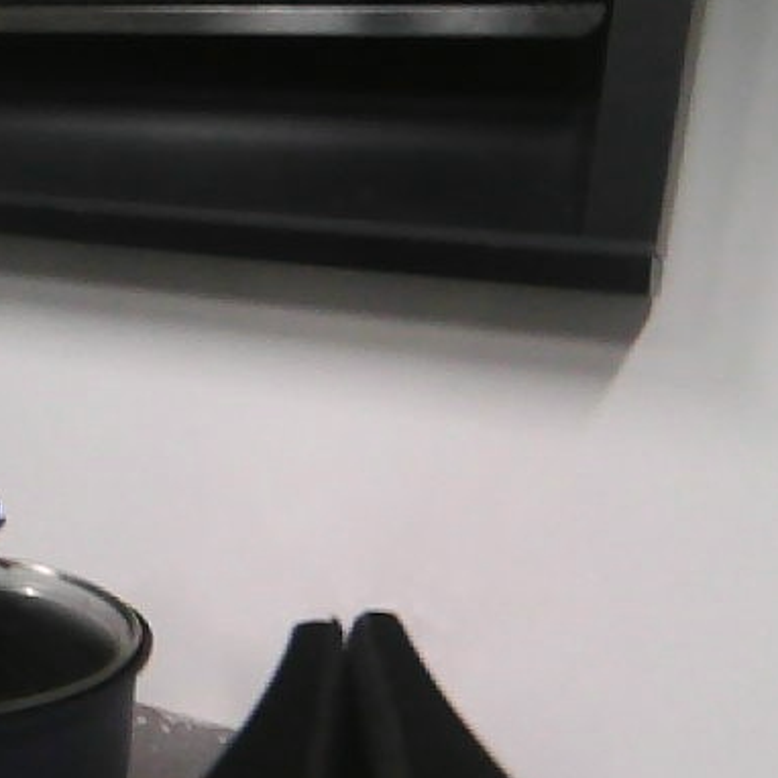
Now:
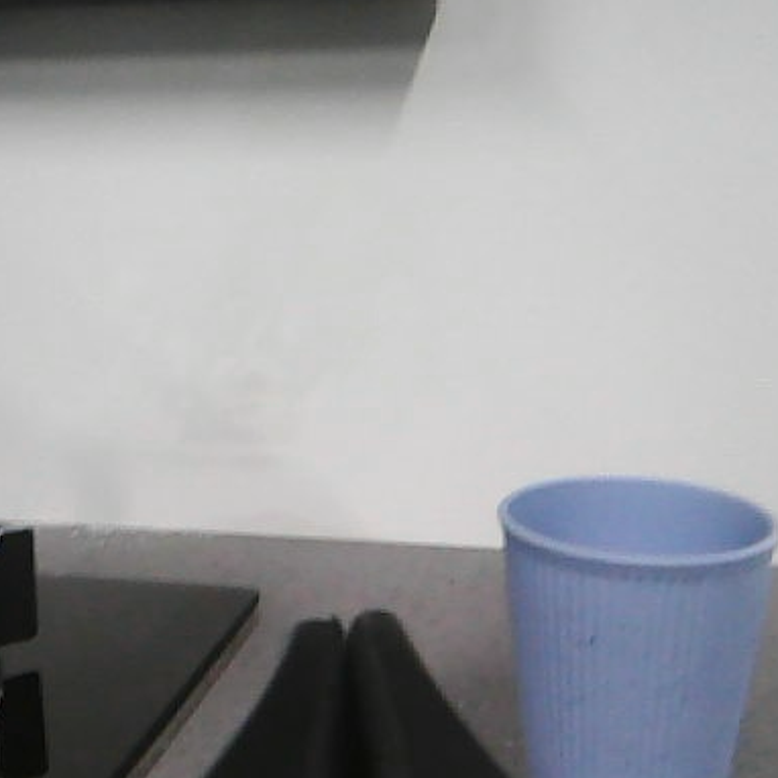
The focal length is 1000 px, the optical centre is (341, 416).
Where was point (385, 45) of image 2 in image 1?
[597, 333]
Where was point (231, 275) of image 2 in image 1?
[409, 525]
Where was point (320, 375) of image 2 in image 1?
[485, 639]
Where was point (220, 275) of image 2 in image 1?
[399, 524]
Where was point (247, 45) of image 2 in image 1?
[457, 315]
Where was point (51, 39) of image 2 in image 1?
[274, 284]
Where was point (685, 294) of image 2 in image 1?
out of view
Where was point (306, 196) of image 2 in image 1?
[495, 463]
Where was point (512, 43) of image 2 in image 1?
[728, 351]
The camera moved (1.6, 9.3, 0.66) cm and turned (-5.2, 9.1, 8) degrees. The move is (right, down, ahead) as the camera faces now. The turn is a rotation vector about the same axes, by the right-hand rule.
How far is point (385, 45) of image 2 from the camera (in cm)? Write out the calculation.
Match in image 1: (597, 333)
Lens distortion: small
Without the rotation = (597, 333) rotated by (5.2, -9.1, -8) degrees = (416, 221)
Parallax in y = 221 - 45 = 176 px
Pixels from centre = 221 - 416 = -195 px
Depth = (focal length * move down - pixels from centre * move ahead) / parallax = (1000 * 9.3 - (-195) * 0.66) / 176 = (9300 - (-128.7)) / 176 = 9428.7 / 176 = 53.6 cm
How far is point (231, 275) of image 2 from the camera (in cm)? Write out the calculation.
Match in image 1: (409, 525)
Lens distortion: small
Without the rotation = (409, 525) rotated by (5.2, -9.1, -8) degrees = (258, 435)
Parallax in y = 435 - 275 = 160 px
Pixels from centre = 435 - 416 = 19 px
Depth = (focal length * move down - pixels from centre * move ahead) / parallax = (1000 * 9.3 - 19 * 0.66) / 160 = (9300 - 12.54) / 160 = 9287.46 / 160 = 58.0 cm
